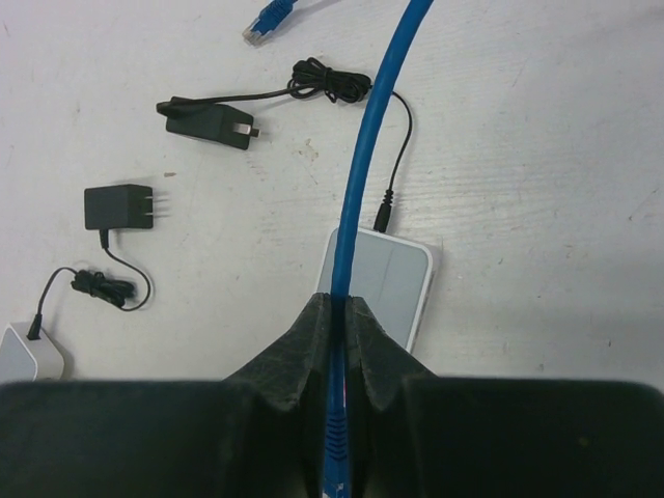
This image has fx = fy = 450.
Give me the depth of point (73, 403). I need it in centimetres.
In camera coordinates, point (73, 403) has a depth of 3.3cm.
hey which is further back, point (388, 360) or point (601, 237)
Between point (601, 237) and point (388, 360), the one that lies farther from the camera is point (601, 237).
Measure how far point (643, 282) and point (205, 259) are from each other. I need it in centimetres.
The Euclidean distance from point (643, 282) to point (205, 259) measures 29.0cm.
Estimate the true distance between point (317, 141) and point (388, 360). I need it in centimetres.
Point (388, 360) lies at a distance from point (317, 141) of about 24.4cm.
